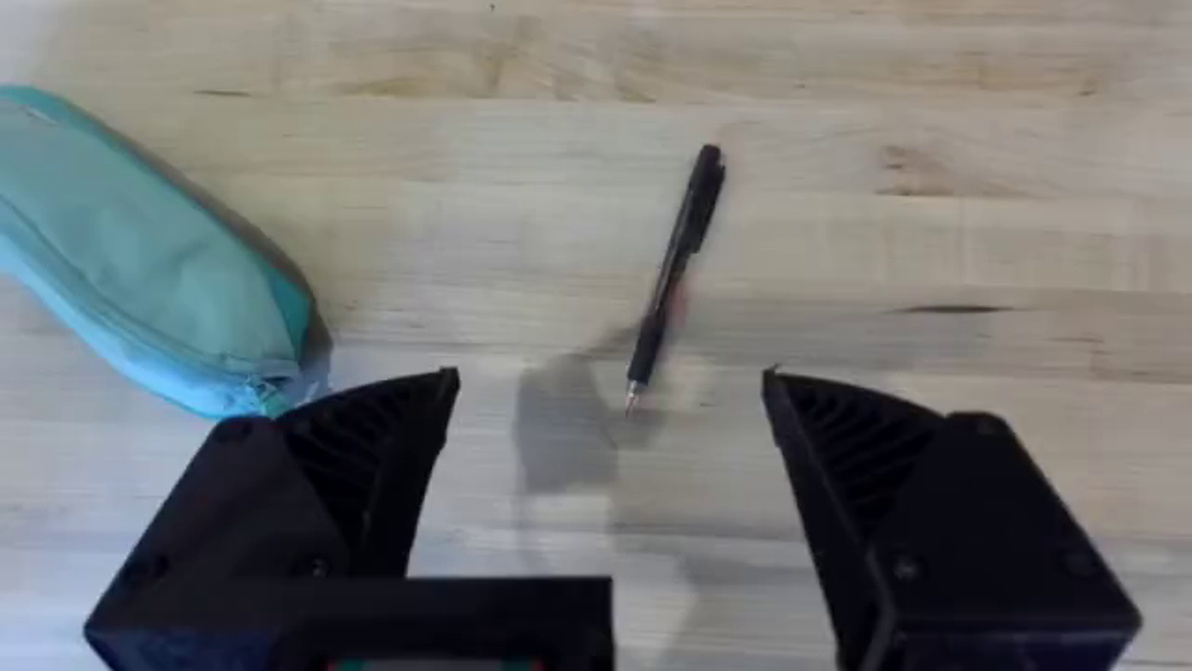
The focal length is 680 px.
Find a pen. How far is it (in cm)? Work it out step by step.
Location: (671, 271)
Opposite edges: (630, 408), (717, 148)
Size in the image = √((717 - 630)² + (408 - 148)²) = 274 px
Physical size ≈ 14.2 cm
Depth = focal length × physical size / size in the image = 680 × 14.2 / 274 = 35.2 cm
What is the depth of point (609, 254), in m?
0.362
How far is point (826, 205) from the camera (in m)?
0.360
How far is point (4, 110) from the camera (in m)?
0.316
